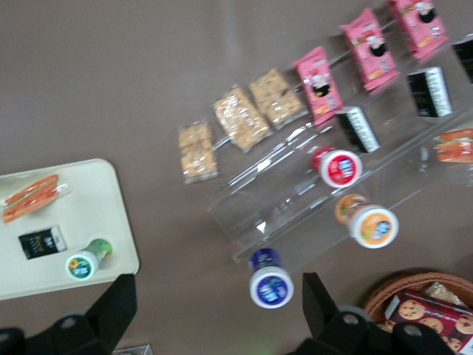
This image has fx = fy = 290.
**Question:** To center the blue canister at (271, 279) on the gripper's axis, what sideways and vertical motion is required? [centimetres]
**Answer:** Shift 5.1 centimeters to the right and 11.0 centimeters down.

